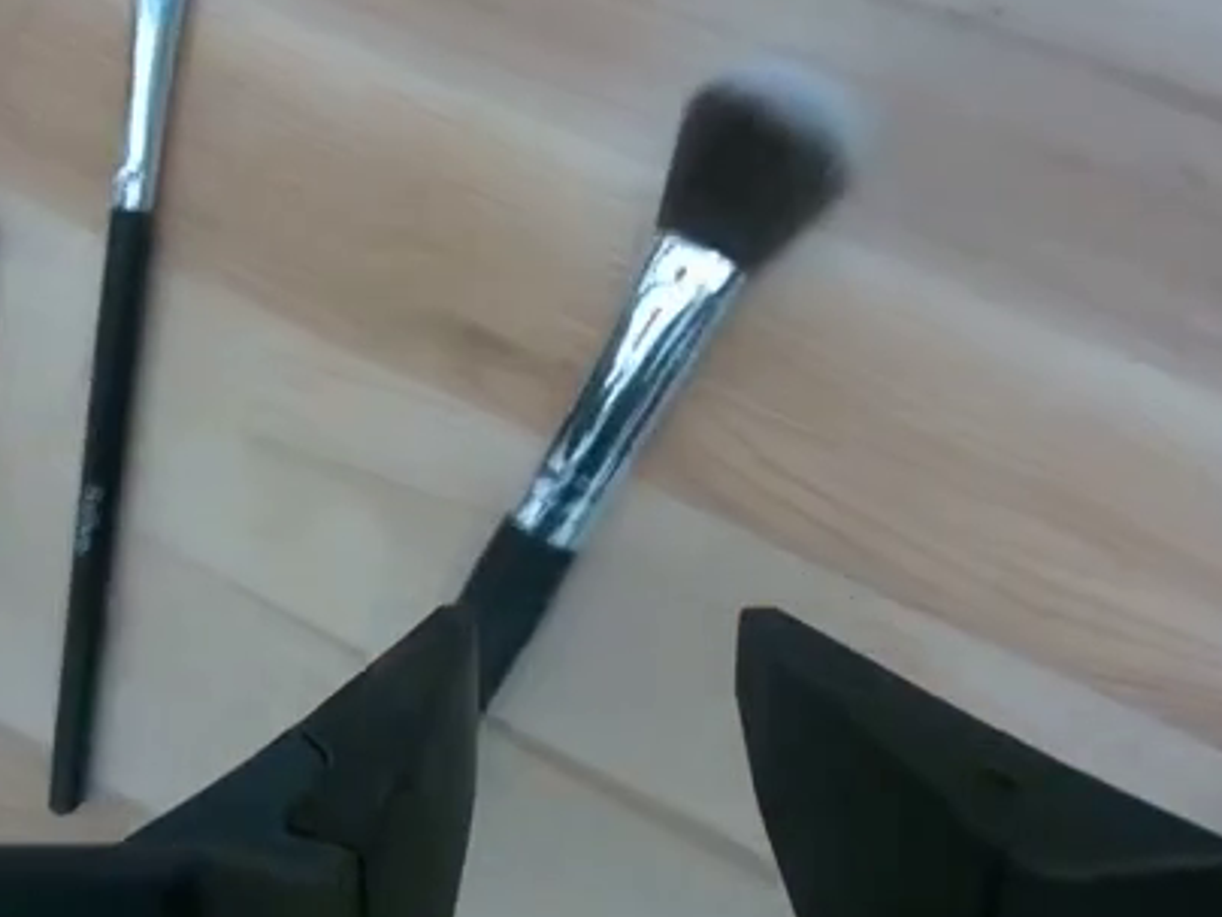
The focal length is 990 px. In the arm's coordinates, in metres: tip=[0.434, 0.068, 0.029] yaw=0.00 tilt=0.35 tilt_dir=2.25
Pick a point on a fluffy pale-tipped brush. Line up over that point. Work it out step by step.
Fluffy pale-tipped brush: at (639, 346)
Spot straight below the gripper: (641, 570)
Gap right in the image ≈ 0.000 m
Gap up in the image ≈ 0.033 m
Image right, in the arm's axes = (cos(yaw), sin(yaw)) = (cos(0.00), sin(0.00)) = (1.000, 0.000)
Image up, in the arm's axes = (-sin(yaw), cos(yaw)) = (0.000, 1.000)
Move = gap right × image right + gap up × image up = 0.000 × (1.000, 0.000) + 0.033 × (0.000, 1.000) = (0.000, 0.033) m
New position = tip + move = (0.434, 0.068) + (0.000, 0.033) = (0.434, 0.101) m
Length of the move = √(0.000² + 0.033²) = 0.033 m
Lined up before moving (within 0.02 m)? 0.033 ≥ 0.02, so no
